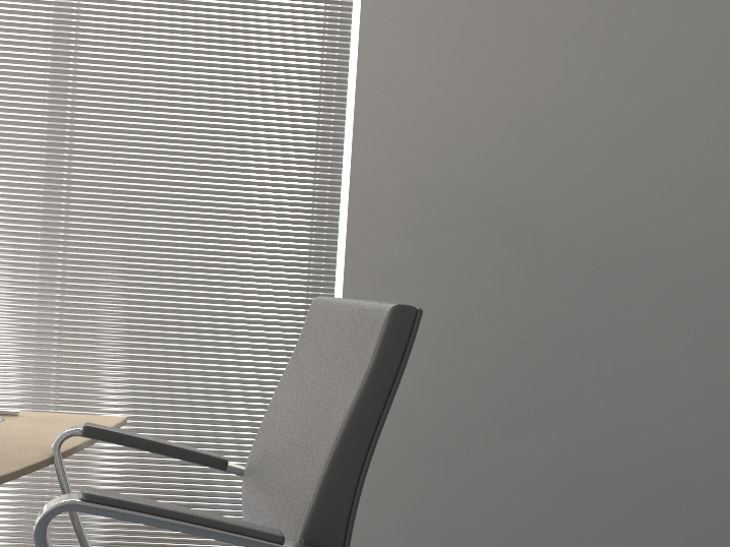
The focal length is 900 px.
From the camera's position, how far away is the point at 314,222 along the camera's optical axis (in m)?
3.02

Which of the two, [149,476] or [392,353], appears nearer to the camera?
[392,353]

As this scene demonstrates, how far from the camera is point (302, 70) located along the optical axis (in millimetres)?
3023

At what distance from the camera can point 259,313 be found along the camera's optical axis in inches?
118

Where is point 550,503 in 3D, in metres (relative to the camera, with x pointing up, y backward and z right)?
(-0.77, -2.97, 0.62)

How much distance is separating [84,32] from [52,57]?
0.13 meters

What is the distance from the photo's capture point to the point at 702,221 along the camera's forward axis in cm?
302

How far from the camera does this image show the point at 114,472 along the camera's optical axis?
2.96 m

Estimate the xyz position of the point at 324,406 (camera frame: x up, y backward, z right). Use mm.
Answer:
(-205, -1387, -62)

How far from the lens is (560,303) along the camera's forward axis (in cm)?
299

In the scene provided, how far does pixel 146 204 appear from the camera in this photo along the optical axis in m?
2.98

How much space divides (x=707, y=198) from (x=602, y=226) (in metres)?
0.37

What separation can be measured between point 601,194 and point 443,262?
0.57m

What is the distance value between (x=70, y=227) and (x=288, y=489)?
6.11ft

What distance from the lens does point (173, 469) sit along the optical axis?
2.97 m

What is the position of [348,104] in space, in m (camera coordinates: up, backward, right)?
(0.58, -3.10, -0.06)

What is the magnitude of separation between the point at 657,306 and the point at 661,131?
58 cm

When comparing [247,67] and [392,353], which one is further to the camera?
[247,67]

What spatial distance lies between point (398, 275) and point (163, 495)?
1.07 m

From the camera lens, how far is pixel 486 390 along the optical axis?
9.74 ft
